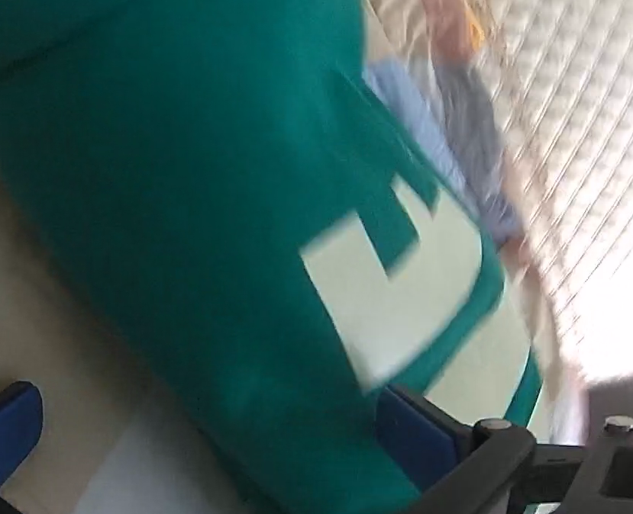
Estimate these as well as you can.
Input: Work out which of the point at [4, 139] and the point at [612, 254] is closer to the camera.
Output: the point at [4, 139]
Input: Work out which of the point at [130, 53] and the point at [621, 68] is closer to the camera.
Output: the point at [130, 53]
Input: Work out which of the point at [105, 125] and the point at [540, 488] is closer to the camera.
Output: the point at [540, 488]
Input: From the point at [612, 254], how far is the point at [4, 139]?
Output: 1231 mm
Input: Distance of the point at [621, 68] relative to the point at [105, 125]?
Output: 992 mm
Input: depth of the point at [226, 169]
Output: 147 mm
